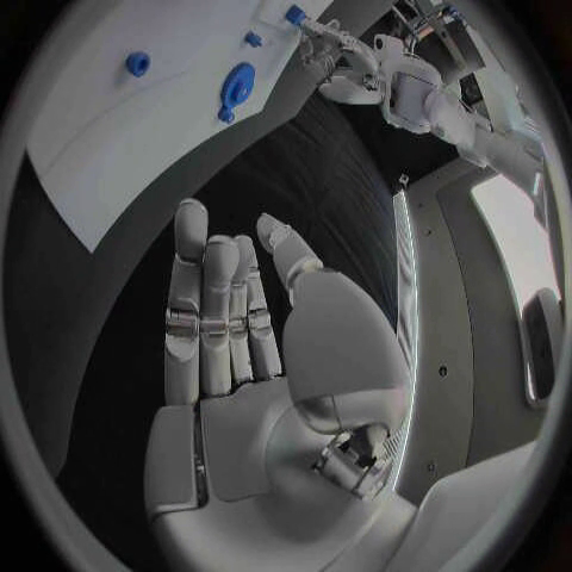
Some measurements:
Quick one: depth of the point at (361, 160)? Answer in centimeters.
Somewhere near 193.8 cm.
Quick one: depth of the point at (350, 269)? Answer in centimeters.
Somewhere near 123.6 cm.
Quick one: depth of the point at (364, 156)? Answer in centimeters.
Somewhere near 204.7 cm.
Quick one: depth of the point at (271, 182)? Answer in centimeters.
Somewhere near 91.2 cm.
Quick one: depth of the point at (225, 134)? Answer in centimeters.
Somewhere near 25.7 cm.
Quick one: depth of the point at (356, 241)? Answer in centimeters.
Somewhere near 137.0 cm.
